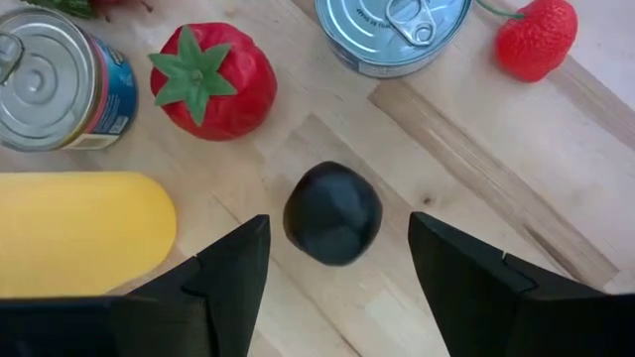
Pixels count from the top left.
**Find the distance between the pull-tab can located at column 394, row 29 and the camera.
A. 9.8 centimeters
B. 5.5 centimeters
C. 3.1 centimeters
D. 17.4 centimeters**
D.

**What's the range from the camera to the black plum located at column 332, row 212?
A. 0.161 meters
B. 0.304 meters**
A.

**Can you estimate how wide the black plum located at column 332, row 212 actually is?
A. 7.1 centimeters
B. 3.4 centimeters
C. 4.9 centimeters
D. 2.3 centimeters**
C.

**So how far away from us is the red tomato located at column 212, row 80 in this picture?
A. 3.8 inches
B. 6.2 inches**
B.

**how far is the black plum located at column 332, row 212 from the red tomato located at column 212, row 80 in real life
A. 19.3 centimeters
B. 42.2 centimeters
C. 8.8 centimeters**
C.

